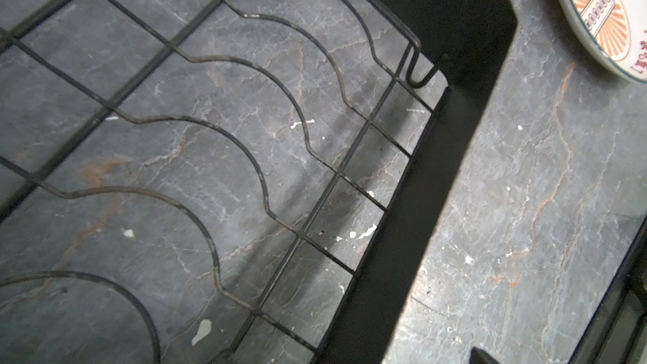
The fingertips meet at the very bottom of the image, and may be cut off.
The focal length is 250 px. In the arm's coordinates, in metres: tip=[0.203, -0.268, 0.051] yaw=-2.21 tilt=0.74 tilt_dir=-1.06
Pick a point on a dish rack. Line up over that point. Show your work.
Dish rack: pixel (199, 196)
Where the gripper would land: (326, 330)
Error right in the image: about -0.067 m
Error up in the image: about 0.065 m
Image right, in the arm's axes = (cos(yaw), sin(yaw)) = (cos(-2.21), sin(-2.21)) = (-0.597, -0.803)
Image up, in the arm's axes = (-sin(yaw), cos(yaw)) = (0.803, -0.597)
Move = error right * image right + error up * image up = -0.067 * (-0.597, -0.803) + 0.065 * (0.803, -0.597) = (0.092, 0.015) m
Goal = tip + move = (0.203, -0.268) + (0.092, 0.015) = (0.295, -0.253) m
Distance to move = sqrt(0.092^2 + 0.015^2) = 0.093 m
Lined up before moving (within 0.02 m)? 0.093 >= 0.02, so no
